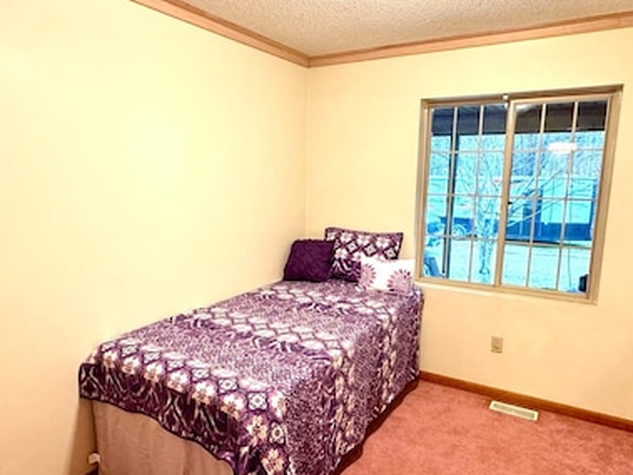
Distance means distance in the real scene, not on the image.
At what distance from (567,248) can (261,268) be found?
2037 millimetres

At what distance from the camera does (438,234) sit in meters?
3.33

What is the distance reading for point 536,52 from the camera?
2728 millimetres

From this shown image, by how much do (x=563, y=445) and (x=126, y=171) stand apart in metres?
2.74

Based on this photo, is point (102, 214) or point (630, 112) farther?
point (630, 112)

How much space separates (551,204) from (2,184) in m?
2.97

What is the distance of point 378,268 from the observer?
3.04m

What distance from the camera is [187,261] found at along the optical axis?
2558 mm

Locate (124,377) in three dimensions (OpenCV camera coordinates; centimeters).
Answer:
(-82, 60, 187)

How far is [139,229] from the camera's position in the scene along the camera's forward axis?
7.38 ft

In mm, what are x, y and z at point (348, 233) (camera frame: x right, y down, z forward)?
(230, -25, 3350)

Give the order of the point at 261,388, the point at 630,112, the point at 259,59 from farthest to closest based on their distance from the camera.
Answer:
the point at 259,59 > the point at 630,112 > the point at 261,388

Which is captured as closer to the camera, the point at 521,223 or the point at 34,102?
the point at 34,102

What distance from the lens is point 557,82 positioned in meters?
2.69

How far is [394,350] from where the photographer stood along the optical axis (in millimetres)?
2681

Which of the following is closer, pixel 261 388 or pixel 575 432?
pixel 261 388

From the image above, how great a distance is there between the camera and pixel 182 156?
2.47 metres

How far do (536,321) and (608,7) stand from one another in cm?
178

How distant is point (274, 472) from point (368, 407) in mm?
963

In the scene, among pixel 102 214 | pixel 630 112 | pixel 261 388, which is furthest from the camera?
pixel 630 112

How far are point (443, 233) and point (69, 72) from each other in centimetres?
253

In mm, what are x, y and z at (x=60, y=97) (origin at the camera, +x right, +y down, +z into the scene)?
(-1064, -576, 1848)

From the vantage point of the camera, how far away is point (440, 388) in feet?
10.3
